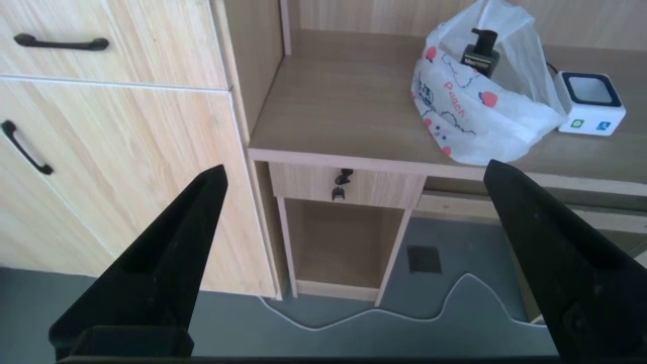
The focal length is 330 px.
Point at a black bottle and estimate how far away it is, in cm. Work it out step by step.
Position in the image: (479, 56)
Edges: (467, 45), (498, 57)
Apparent span = sqrt((498 - 467)**2 + (57 - 45)**2) = 33 px
Actual span ~ 5.7 cm
Depth = focal length * actual span / apparent span = 330 * 5.7 / 33 = 57.0 cm
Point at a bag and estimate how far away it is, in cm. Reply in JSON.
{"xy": [488, 115], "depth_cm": 49.0}
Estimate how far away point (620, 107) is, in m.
0.547
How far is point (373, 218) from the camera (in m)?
1.069
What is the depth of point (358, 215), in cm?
107.5
